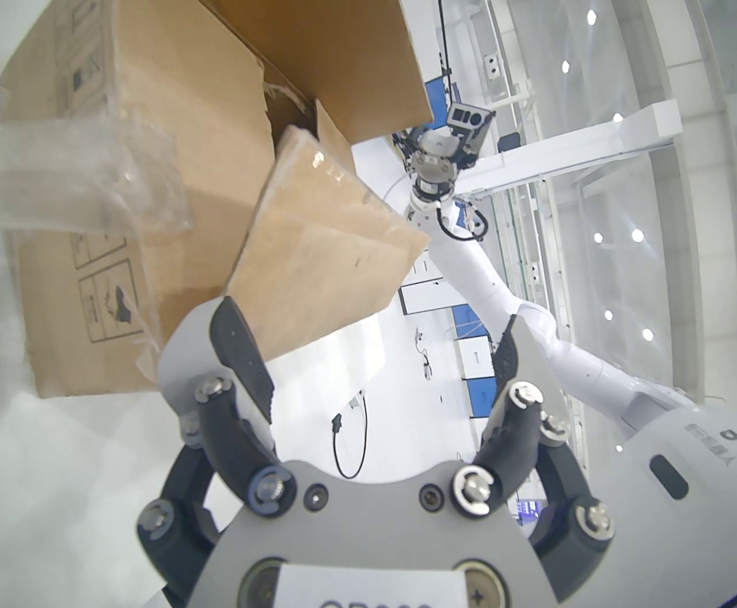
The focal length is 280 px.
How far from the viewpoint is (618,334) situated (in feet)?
18.689

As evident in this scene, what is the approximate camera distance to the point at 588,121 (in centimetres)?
486.5

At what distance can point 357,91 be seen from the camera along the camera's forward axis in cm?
27.6

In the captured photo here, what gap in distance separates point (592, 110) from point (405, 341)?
5.703 meters

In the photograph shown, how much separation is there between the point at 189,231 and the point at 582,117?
7202 mm

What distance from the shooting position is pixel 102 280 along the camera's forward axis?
12.8cm

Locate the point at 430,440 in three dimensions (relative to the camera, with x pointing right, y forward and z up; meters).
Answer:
(0.716, 3.520, -1.762)

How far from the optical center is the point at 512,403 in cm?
7.8

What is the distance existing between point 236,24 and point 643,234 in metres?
6.934

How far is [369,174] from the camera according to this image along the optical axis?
10.296ft

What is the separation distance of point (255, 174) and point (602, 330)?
7943 millimetres

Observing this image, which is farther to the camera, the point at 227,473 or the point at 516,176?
the point at 516,176

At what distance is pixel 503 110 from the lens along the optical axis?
18.779ft

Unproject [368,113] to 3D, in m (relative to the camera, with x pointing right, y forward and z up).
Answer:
(-0.008, 0.314, 0.223)

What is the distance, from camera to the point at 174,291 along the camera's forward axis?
0.128 metres

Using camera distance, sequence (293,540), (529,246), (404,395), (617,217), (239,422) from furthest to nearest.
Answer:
(529,246) > (617,217) > (404,395) > (239,422) > (293,540)

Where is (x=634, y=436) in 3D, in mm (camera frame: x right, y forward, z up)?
(384, 377, -197)

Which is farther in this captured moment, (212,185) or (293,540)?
(212,185)

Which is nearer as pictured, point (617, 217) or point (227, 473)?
point (227, 473)

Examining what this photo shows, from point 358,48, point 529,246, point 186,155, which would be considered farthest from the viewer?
point 529,246

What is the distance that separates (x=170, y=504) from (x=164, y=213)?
0.402 ft

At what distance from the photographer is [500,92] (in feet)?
17.561

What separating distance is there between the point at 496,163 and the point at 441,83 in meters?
2.669
